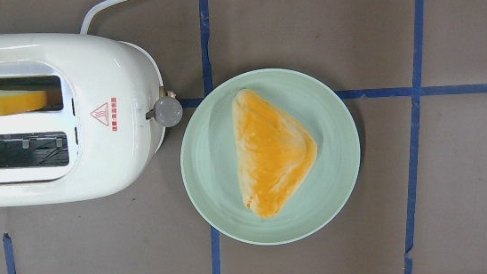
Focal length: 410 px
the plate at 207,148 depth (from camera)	47 cm
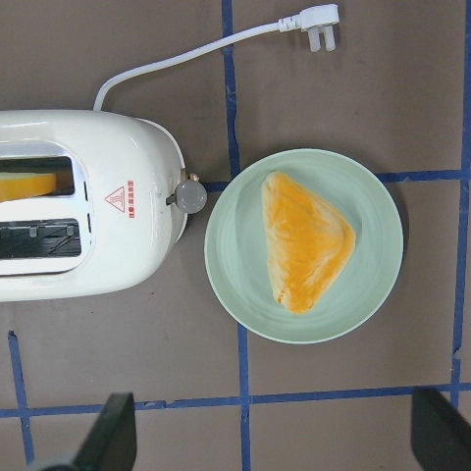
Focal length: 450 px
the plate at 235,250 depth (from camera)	47 cm
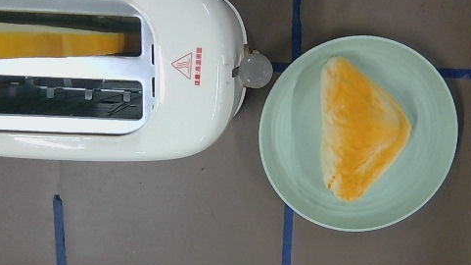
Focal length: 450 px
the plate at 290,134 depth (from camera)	47 cm
